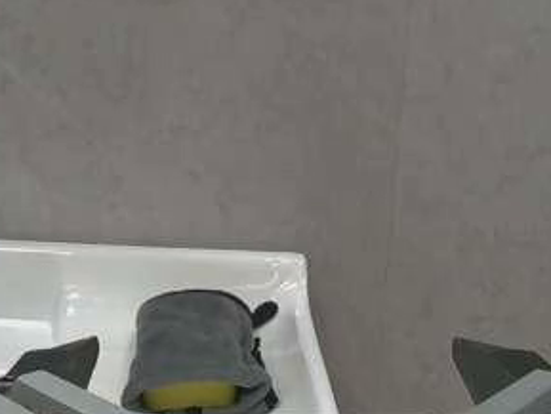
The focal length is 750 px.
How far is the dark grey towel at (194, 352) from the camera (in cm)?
55.9
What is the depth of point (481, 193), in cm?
70.8
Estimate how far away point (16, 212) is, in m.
0.697
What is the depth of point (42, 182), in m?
0.692
